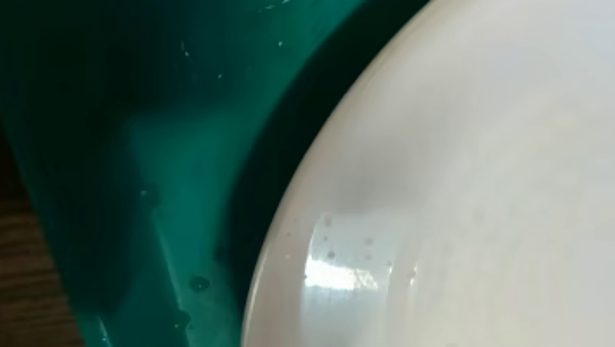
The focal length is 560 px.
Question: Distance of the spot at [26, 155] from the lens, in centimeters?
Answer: 10.4

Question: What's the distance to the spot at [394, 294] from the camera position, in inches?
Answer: 4.9

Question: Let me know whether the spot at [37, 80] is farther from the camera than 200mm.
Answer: No.

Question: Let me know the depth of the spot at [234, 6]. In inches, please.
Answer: 3.9

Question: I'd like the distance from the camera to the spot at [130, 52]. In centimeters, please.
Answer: 10.0

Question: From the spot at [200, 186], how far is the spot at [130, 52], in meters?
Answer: 0.029

